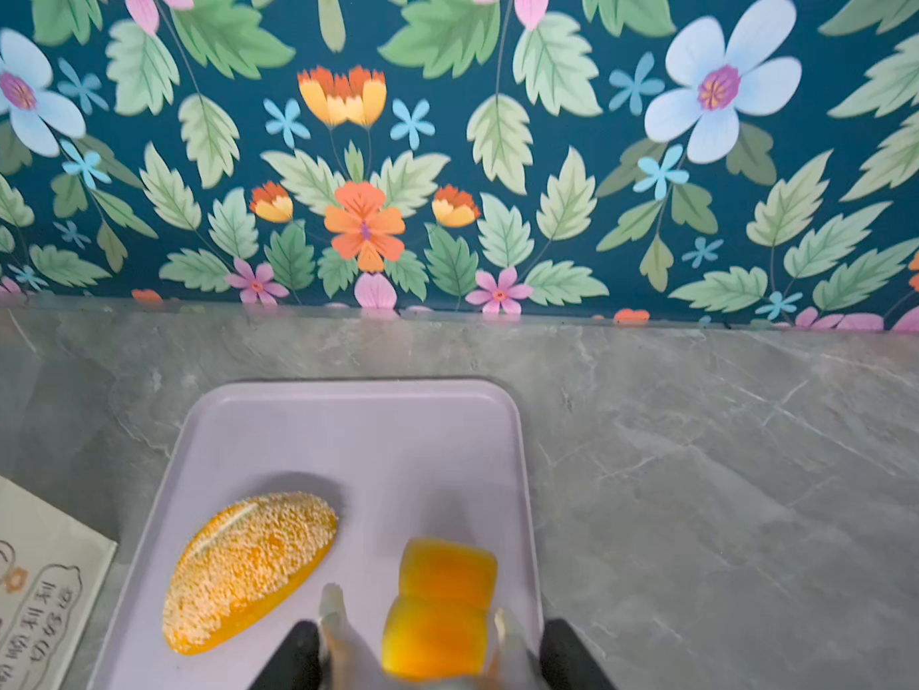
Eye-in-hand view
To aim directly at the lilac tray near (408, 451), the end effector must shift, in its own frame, down.
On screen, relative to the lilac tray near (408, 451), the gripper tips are lower.
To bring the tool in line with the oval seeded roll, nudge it left.
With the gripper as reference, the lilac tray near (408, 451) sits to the left.
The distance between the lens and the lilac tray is 35 cm.
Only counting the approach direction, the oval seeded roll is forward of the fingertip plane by 13 cm.
